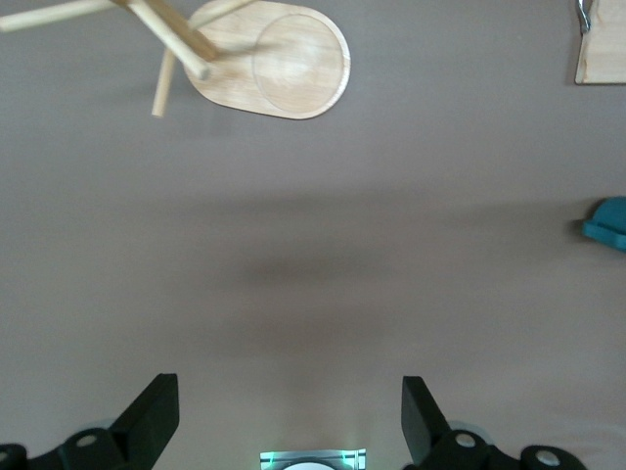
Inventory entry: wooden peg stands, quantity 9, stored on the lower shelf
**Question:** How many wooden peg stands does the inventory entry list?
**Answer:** The entry lists 9 wooden peg stands.

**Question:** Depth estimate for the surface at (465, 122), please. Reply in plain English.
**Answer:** The depth is 20.9 inches.

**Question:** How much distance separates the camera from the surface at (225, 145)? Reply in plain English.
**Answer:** Estimated at 20.8 inches.

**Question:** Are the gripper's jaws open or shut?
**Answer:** The gripper's jaws are open.

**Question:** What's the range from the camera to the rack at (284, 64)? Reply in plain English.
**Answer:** That's 19.5 inches.

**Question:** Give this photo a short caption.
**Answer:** Wooden peg stand below an open gripper

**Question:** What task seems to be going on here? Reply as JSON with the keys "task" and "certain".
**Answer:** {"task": "moving an open gripper over a tabletop, perhaps to pick something up", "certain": false}

